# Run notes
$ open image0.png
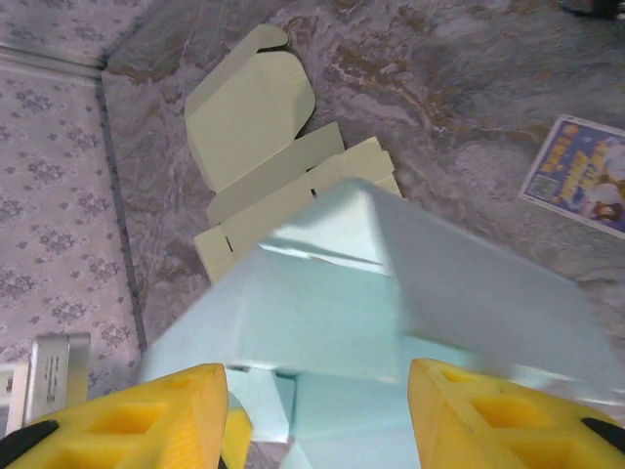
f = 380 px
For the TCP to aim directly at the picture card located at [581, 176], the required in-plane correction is 17.3 cm right and 0.2 cm up.
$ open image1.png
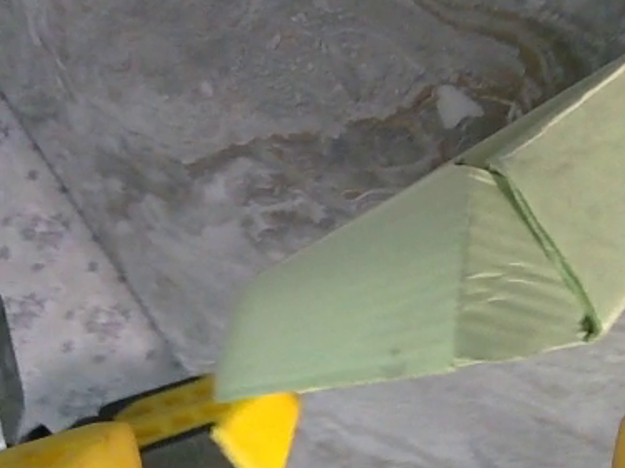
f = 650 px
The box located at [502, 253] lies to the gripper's right.
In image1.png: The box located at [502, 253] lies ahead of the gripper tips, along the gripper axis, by 3.5 cm.
